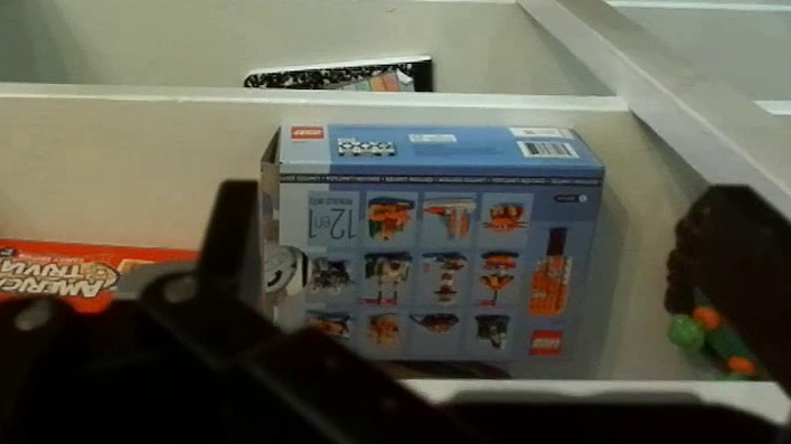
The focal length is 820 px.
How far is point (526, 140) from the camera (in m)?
0.497
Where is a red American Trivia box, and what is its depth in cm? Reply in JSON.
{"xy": [13, 271], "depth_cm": 50.6}
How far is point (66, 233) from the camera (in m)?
0.542
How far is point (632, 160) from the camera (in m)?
0.530
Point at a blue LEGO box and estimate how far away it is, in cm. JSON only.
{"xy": [462, 254], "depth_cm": 48.5}
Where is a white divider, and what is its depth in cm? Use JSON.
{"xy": [719, 121], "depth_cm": 42.4}
